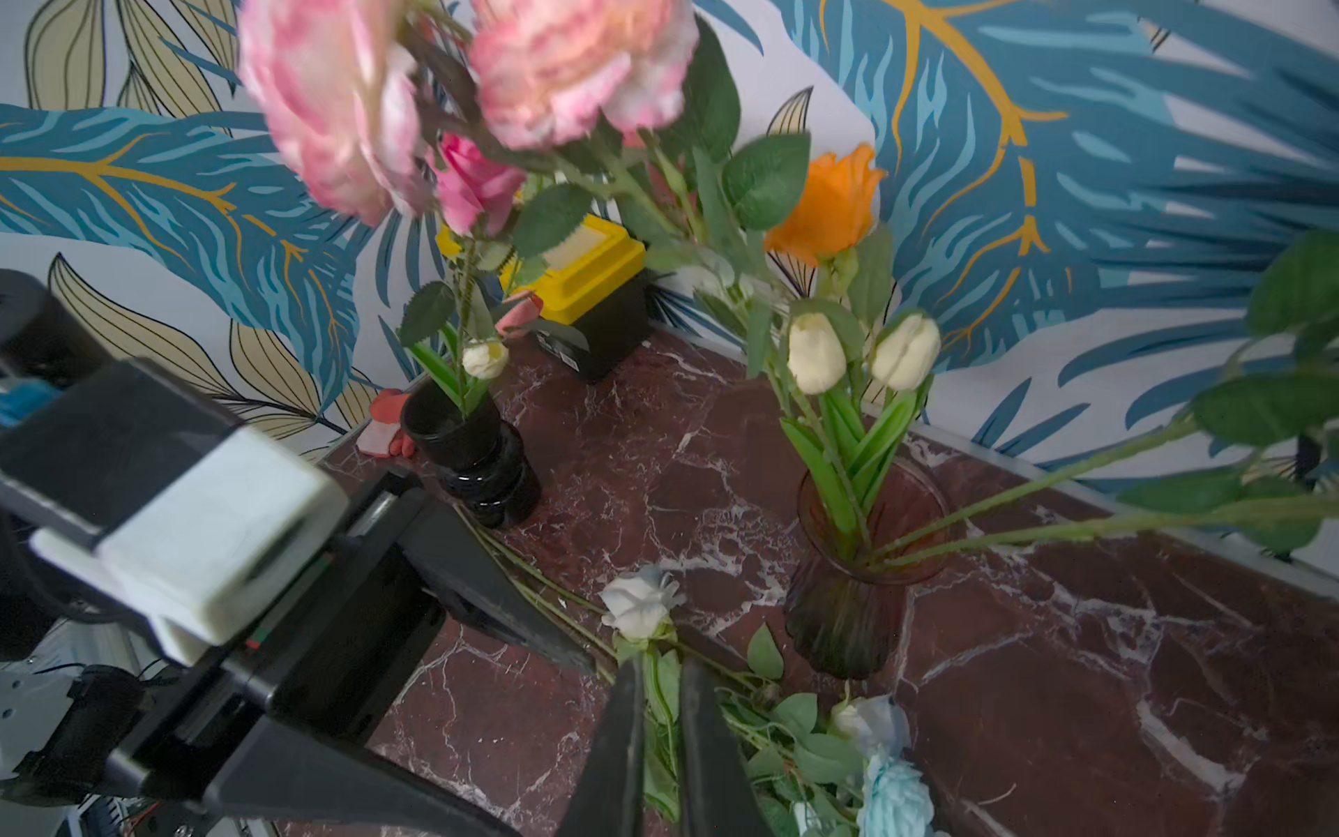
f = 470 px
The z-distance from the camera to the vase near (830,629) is 39.2 centimetres.
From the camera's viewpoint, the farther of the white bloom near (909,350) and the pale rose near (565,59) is the white bloom.
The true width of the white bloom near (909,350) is 2.9 centimetres.
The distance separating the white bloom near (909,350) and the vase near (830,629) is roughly 23.6 centimetres.
